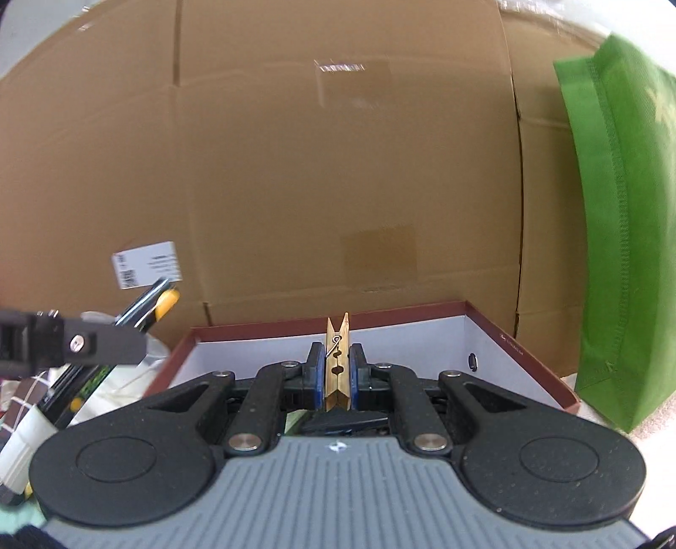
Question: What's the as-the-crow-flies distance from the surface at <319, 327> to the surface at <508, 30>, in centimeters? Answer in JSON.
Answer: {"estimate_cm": 39.1}

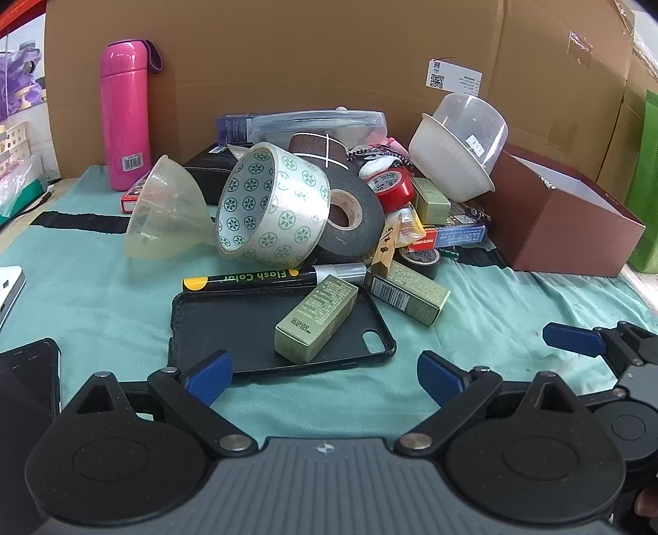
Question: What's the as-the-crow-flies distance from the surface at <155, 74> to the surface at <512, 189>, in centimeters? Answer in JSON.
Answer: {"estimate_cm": 45.9}

